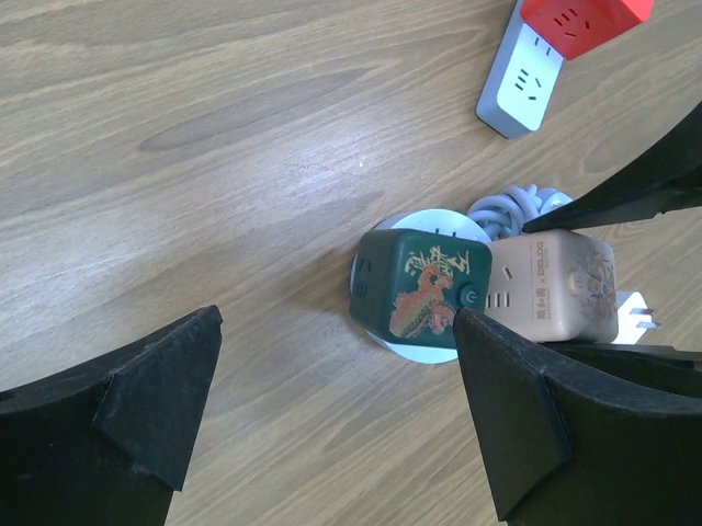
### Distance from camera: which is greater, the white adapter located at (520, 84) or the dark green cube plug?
The white adapter

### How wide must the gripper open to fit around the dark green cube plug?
7.2 centimetres

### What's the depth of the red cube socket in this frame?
29.8 centimetres

